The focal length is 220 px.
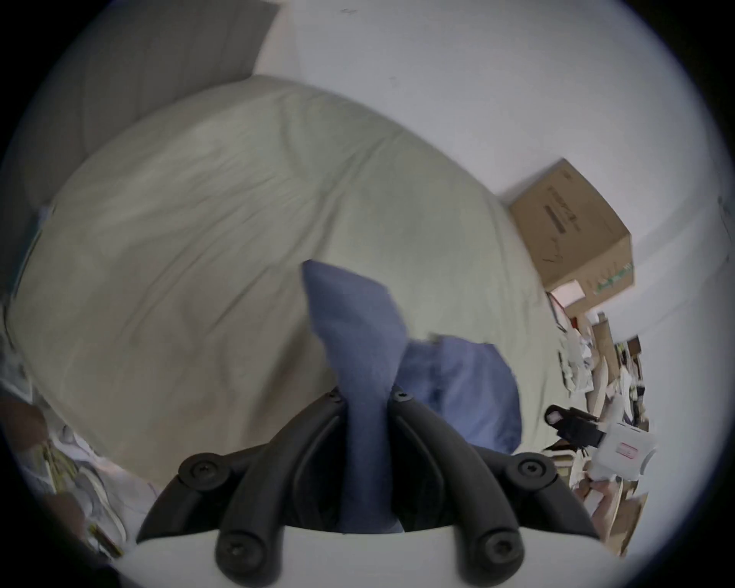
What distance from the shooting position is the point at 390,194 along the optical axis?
1.367 ft

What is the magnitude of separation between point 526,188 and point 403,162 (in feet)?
3.072

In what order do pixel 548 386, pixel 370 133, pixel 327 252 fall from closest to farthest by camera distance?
pixel 327 252
pixel 548 386
pixel 370 133

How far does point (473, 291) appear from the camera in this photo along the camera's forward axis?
1.334 ft

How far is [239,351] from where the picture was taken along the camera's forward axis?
17.6cm

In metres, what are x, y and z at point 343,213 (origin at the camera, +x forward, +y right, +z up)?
(0.323, -0.038, 0.127)

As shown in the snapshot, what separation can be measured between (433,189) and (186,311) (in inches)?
23.95

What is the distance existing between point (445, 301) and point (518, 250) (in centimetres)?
66.6

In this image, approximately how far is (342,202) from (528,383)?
54.4cm

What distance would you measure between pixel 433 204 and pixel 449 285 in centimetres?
24.2

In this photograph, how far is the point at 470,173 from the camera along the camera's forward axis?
0.935 m

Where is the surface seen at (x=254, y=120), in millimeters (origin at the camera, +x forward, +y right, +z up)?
(341, -255, 393)

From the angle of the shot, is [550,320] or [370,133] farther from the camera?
[550,320]

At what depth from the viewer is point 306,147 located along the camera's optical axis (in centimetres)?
36.6

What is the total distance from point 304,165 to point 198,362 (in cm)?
34.8

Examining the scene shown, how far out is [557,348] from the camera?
0.584m

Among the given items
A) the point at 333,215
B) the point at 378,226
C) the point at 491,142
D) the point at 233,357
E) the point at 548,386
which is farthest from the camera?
the point at 491,142

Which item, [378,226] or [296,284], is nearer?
[296,284]

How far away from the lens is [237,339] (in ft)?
0.591

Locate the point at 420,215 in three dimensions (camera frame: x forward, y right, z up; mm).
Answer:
(435, 113, 169)

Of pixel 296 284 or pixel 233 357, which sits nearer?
pixel 233 357

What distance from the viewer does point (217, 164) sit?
24.9 cm

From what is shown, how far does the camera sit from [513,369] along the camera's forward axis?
371 mm
